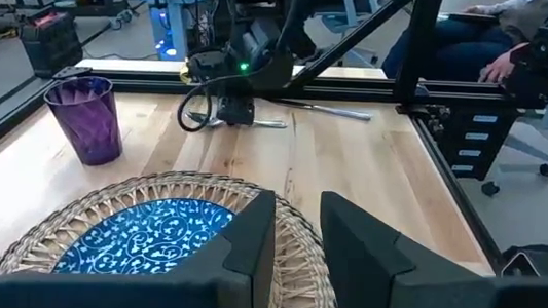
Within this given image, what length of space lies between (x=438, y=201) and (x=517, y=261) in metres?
0.13

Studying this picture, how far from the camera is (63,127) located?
47.6 cm

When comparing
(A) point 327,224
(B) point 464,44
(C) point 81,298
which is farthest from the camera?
(B) point 464,44

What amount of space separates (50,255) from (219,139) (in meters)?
0.30

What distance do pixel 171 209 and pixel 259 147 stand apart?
20.7 centimetres

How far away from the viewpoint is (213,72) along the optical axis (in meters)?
0.50

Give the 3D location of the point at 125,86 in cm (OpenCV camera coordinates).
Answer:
(-32.9, -14.9, 72.8)

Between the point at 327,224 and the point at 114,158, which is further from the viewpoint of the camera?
the point at 114,158

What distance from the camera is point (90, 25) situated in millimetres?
3678

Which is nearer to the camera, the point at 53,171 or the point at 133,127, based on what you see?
the point at 53,171

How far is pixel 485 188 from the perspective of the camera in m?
1.55

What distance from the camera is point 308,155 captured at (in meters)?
0.55

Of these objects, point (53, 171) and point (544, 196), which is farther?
point (544, 196)

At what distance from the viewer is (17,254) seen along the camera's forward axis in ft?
1.22

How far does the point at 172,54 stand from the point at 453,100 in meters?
2.27

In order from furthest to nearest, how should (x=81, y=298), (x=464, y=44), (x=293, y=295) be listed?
(x=464, y=44) → (x=293, y=295) → (x=81, y=298)

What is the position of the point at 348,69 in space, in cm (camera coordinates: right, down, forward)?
(18.6, -21.4, 84.0)

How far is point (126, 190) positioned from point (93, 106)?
130 mm

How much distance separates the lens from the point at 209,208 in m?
0.41

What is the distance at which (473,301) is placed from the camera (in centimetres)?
4.2

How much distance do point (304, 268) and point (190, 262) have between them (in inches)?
13.10

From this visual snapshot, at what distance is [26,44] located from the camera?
259.0 cm

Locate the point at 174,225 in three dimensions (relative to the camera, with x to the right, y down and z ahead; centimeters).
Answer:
(-11.9, 8.5, 39.4)
